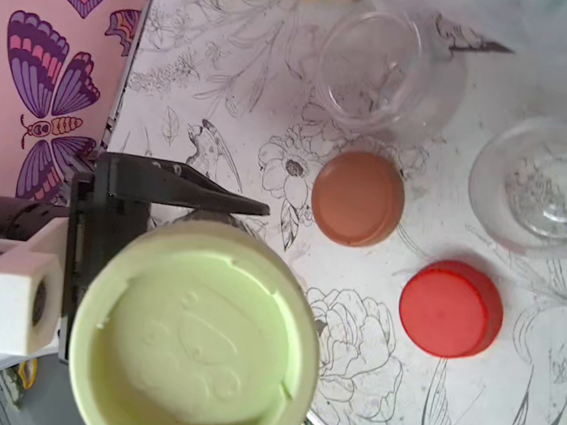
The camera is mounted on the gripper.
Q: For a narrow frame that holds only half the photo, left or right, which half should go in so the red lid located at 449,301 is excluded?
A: Left.
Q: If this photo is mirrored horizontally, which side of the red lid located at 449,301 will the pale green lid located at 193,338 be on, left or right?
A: Right.
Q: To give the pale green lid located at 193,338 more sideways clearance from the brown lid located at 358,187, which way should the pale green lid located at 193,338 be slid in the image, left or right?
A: Left.
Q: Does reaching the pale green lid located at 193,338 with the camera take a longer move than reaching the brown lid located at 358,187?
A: No.
